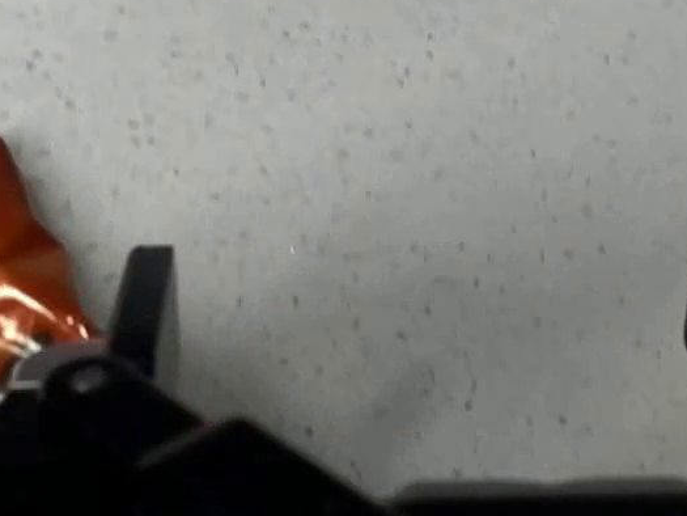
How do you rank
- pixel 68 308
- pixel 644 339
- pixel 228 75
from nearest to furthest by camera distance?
pixel 68 308
pixel 228 75
pixel 644 339

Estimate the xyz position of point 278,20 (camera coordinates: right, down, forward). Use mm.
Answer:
(-19, -69, 272)

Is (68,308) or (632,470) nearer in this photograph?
(68,308)

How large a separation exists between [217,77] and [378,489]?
0.130m

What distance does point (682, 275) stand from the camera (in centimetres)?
33.1

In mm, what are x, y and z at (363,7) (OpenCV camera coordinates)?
(6, -74, 282)

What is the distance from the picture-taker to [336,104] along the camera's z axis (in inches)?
11.04

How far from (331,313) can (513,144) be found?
3.11 inches

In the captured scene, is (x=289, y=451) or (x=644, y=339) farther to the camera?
(x=644, y=339)

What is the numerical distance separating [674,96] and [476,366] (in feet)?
0.370

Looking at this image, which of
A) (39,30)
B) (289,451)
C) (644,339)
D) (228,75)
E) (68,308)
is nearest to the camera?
(289,451)

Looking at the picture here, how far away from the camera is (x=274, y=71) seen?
0.893 feet

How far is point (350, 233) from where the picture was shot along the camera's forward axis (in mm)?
284

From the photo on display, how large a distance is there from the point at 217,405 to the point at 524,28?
14.9 cm

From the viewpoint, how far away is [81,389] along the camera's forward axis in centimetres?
11.2

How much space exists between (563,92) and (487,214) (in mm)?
47

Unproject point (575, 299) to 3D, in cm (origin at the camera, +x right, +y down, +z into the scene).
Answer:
(7.3, 1.3, 31.6)

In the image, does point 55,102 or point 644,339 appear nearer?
point 55,102

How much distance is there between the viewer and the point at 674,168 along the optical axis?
0.328 meters

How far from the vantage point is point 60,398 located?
111mm

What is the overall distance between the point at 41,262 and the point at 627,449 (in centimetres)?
20.1

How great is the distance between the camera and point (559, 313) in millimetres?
314

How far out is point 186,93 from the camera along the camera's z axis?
0.263 meters
